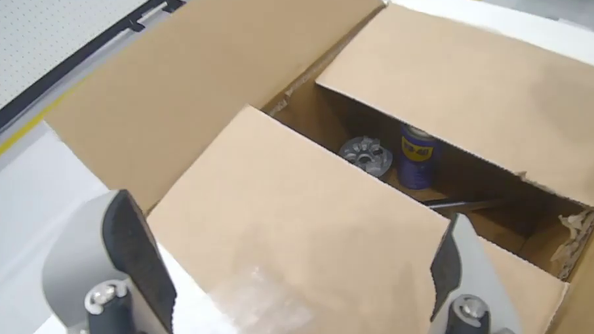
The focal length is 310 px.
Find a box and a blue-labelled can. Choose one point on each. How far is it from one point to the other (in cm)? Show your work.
Box: pixel (224, 117), depth: about 25.3 cm
Blue-labelled can: pixel (417, 161), depth: about 31.1 cm
Gap across the image: about 18.1 cm
Depth gap = 31.1 - 25.3 = 5.8 cm
Straight-line distance = sqrt(gap across the image^2 + depth gap^2) = sqrt(18.1^2 + 5.8^2) = 19.0 cm
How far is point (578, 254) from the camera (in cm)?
16.0
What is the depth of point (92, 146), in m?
0.24
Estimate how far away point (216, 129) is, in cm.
25.0
